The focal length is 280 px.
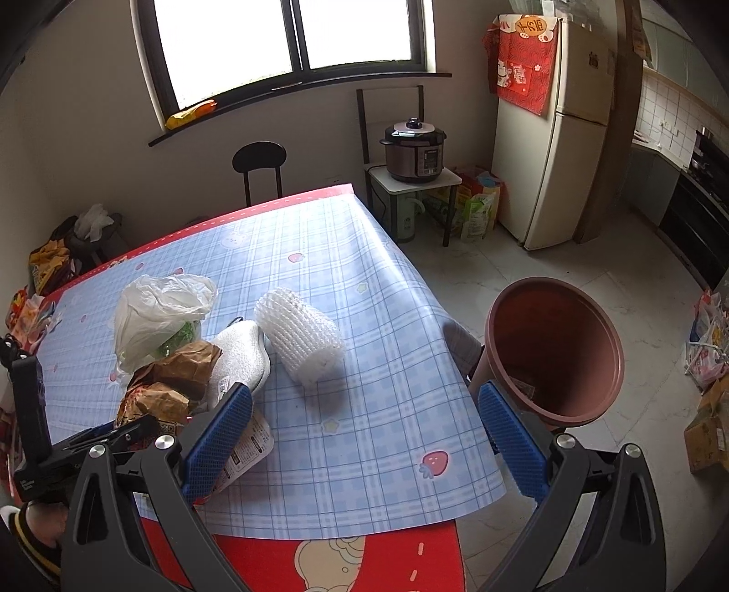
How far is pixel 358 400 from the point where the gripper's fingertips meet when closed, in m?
0.177

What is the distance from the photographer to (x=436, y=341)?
28.6 cm

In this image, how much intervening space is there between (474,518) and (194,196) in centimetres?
185.5

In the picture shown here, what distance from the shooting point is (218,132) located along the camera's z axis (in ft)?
3.324

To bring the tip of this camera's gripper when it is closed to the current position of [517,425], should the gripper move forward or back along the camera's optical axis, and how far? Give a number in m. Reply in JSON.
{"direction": "back", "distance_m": 0.053}

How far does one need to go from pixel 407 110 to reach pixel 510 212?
840mm

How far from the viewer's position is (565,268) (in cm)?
134.2

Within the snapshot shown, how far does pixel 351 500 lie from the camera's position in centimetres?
22.5

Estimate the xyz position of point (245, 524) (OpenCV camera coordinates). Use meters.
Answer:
(-0.124, 0.235, 0.207)

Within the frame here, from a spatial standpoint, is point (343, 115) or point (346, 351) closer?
point (346, 351)

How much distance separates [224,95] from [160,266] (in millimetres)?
1047

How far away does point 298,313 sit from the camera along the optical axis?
315 millimetres

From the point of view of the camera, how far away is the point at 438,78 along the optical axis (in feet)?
3.623

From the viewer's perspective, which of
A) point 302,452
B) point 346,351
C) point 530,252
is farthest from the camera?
point 530,252

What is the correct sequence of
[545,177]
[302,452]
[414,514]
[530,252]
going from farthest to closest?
1. [530,252]
2. [545,177]
3. [302,452]
4. [414,514]

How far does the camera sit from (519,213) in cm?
138.3

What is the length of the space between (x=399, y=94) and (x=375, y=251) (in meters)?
1.251

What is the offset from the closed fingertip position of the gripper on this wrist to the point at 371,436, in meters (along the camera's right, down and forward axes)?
(0.007, 0.100, 0.135)

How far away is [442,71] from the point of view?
1077mm

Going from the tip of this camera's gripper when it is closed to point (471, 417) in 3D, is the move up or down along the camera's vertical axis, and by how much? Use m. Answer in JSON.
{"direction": "down", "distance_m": 0.074}

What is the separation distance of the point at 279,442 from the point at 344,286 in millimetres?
230

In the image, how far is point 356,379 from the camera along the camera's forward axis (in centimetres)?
30.9

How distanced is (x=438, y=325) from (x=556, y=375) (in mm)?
368

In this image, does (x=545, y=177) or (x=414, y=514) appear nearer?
(x=414, y=514)

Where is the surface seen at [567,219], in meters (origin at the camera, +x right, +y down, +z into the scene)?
(1.228, -0.499, 1.301)

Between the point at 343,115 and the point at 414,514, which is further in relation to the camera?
the point at 343,115

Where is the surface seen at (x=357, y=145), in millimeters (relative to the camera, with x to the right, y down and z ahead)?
(-29, -832, 1319)
